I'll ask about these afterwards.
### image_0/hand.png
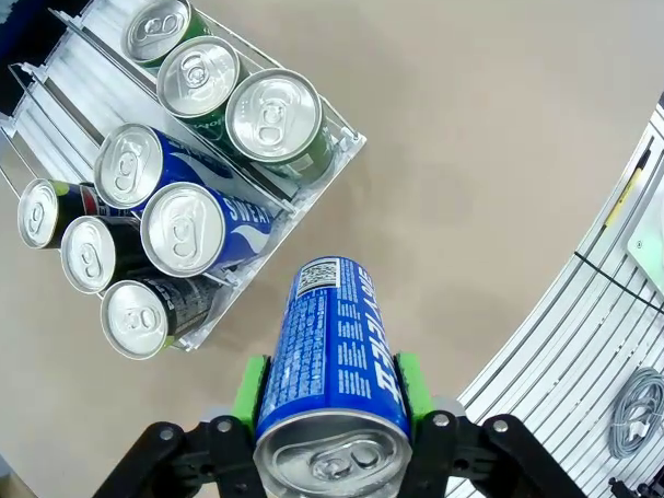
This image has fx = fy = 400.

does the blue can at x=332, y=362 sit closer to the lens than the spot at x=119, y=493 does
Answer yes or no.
No

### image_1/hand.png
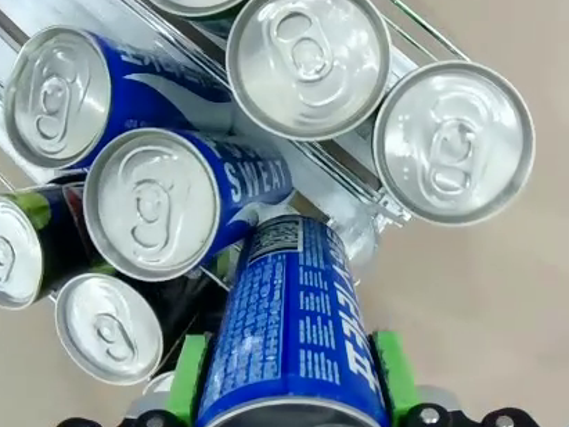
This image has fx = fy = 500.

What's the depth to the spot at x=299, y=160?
Around 28.7 cm

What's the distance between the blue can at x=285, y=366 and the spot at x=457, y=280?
Around 22.1 cm

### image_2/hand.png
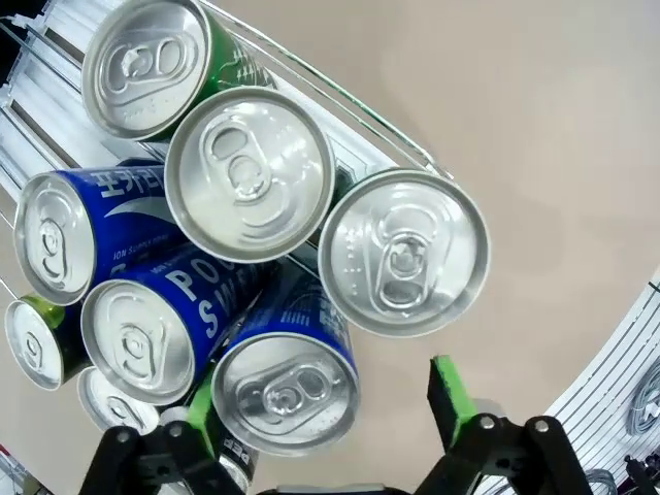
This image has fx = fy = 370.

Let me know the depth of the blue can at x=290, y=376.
Around 12.0 cm

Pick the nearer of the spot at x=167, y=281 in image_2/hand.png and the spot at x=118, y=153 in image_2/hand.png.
The spot at x=167, y=281 in image_2/hand.png

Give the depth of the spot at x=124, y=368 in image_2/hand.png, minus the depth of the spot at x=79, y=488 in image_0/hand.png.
-25.7 cm

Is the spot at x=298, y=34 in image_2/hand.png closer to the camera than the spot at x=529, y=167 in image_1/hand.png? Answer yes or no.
No

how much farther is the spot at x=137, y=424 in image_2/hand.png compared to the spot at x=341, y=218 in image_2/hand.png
Around 4.6 cm

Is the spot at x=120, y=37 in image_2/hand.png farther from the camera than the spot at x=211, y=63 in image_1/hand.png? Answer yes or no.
No

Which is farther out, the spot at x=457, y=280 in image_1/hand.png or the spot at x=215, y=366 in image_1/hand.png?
The spot at x=457, y=280 in image_1/hand.png

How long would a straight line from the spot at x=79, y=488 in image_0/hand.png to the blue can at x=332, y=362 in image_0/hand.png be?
Around 51.9 cm

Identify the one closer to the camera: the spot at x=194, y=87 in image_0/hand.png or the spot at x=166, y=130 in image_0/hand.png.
The spot at x=194, y=87 in image_0/hand.png

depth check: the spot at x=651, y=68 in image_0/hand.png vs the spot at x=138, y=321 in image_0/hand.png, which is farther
The spot at x=651, y=68 in image_0/hand.png

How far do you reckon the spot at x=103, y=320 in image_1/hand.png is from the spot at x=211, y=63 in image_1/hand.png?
Around 16.7 cm

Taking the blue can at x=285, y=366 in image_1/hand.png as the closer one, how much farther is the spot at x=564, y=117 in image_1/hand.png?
Around 16.1 cm

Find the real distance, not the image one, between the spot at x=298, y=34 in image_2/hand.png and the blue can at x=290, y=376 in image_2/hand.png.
Around 21.1 cm

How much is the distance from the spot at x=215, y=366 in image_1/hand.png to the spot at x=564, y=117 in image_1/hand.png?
Around 25.9 cm

